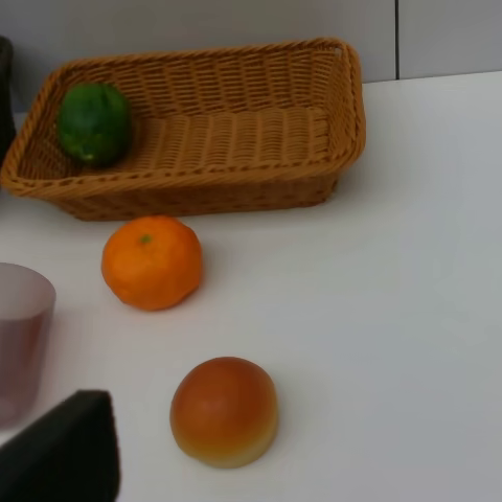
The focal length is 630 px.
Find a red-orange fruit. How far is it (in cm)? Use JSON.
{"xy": [225, 411], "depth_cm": 36.9}
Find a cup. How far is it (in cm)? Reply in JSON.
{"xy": [19, 335], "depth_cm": 42.7}
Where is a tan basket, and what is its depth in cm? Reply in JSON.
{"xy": [187, 188], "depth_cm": 50.3}
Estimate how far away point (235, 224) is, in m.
0.541
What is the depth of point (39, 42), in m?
0.616
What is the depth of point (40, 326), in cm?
44.6
